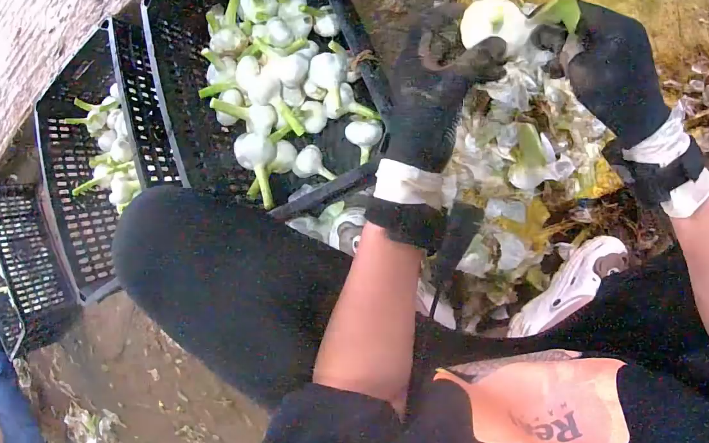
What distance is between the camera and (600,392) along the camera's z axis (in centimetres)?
20.9

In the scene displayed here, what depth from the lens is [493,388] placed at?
0.26 meters

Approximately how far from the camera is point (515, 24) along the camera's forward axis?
26.4cm

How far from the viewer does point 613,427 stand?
0.593 feet

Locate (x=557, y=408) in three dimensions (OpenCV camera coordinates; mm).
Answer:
(132, 131, 222)

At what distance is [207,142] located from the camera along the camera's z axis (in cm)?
62.0

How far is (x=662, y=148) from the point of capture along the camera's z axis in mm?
216

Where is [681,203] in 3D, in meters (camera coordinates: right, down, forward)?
(0.240, -0.010, 0.220)

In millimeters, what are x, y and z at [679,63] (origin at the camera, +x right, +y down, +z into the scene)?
(620, -307, 526)

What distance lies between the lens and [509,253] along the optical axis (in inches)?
23.20

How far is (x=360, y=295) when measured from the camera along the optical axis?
31.9 cm

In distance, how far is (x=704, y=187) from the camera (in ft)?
0.67
